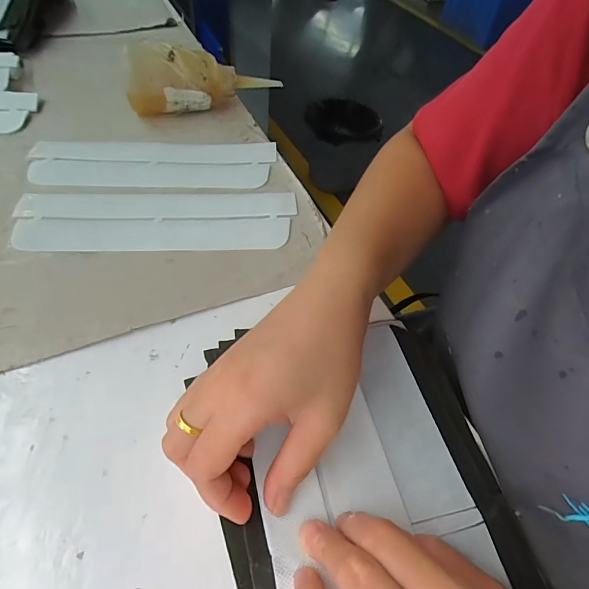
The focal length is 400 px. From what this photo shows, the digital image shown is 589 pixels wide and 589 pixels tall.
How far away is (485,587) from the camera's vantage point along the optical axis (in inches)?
6.27

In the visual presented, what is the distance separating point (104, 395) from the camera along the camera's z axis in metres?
0.239

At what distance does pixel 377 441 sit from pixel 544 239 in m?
0.134

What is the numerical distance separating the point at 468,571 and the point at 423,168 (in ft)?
0.773

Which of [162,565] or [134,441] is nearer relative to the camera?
[162,565]

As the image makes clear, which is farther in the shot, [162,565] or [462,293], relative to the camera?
[462,293]

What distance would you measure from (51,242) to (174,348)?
14.4 centimetres

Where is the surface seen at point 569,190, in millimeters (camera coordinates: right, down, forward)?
(122, -46, 178)

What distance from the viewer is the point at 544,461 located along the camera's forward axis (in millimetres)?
164

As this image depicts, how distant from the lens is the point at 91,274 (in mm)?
296

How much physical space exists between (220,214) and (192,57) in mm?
192

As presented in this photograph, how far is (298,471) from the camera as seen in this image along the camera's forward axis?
0.623 feet

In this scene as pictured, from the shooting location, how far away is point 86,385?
0.795 feet

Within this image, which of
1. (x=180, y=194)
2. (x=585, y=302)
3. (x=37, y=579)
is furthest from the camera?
(x=180, y=194)

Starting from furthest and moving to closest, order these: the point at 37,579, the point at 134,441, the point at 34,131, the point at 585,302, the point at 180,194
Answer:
the point at 34,131, the point at 180,194, the point at 134,441, the point at 37,579, the point at 585,302

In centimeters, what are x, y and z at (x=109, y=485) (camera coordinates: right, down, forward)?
(-9.6, 9.9, 21.0)

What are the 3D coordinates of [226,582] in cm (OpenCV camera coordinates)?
(-3.1, 13.1, 18.3)

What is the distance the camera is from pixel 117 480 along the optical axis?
0.211 meters

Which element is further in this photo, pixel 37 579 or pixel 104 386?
pixel 104 386

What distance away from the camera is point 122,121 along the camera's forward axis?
43.3 cm

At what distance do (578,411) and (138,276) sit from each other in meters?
0.269

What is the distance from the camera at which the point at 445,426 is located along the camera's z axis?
0.232m

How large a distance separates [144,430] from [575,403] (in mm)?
208
